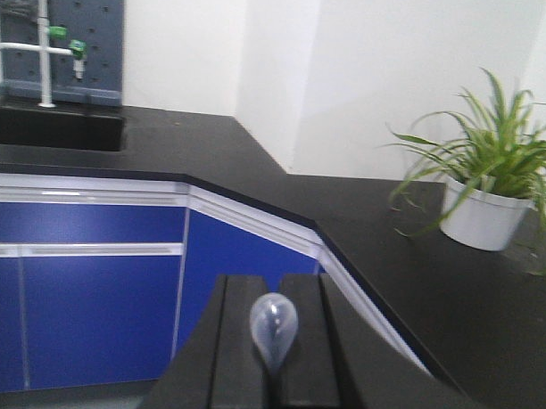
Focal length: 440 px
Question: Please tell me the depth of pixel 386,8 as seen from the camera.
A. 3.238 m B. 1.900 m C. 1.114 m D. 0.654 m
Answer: C. 1.114 m

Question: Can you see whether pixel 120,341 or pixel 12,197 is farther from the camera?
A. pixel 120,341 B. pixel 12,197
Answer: A. pixel 120,341

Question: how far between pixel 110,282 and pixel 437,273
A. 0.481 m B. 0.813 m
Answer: B. 0.813 m

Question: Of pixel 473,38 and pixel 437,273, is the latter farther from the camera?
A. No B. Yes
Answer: A. No

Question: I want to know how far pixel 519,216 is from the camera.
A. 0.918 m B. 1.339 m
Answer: A. 0.918 m

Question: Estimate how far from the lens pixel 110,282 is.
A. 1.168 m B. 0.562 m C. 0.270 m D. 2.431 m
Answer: A. 1.168 m

